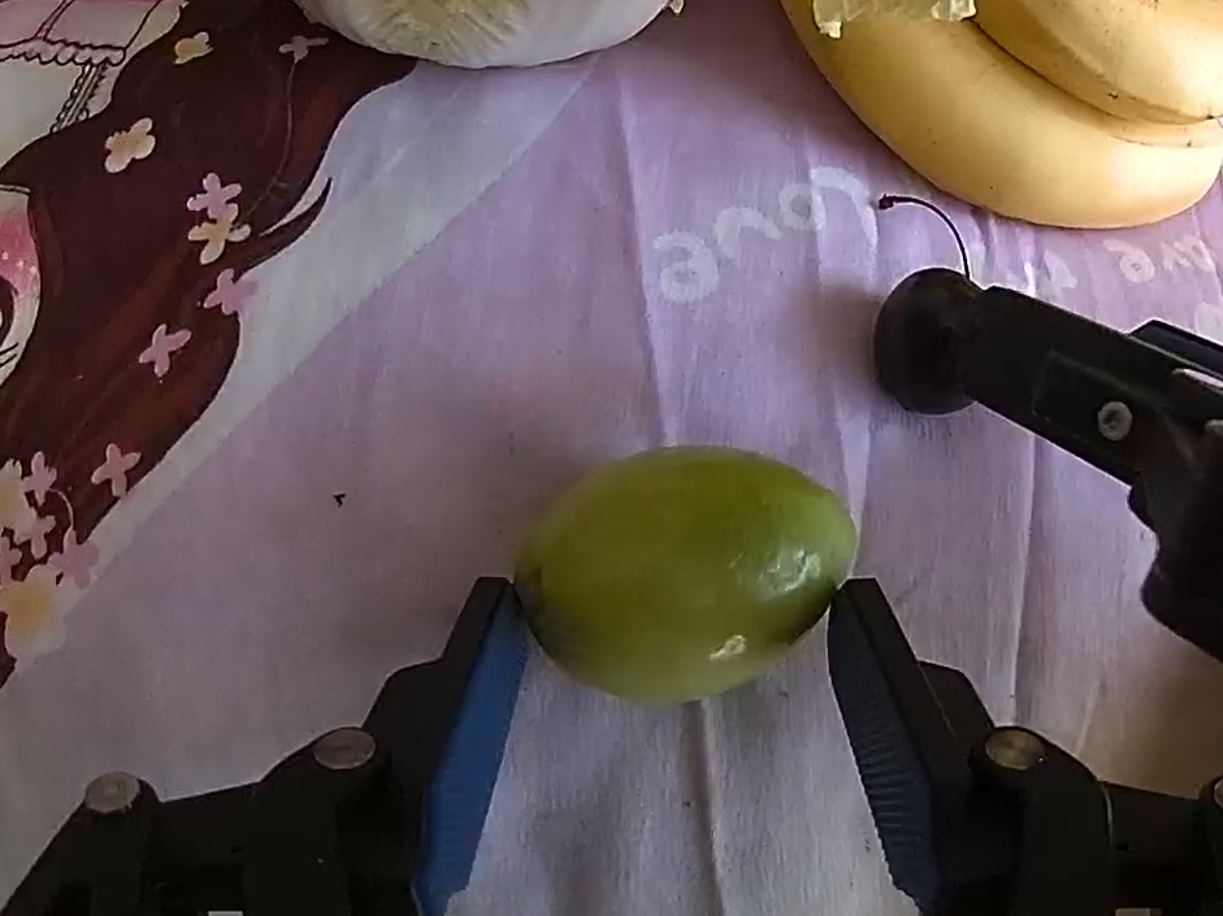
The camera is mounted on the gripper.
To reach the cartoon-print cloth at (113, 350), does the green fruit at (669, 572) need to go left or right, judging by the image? left
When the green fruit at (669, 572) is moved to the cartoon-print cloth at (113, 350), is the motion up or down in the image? up
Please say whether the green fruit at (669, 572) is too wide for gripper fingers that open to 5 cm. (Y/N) N
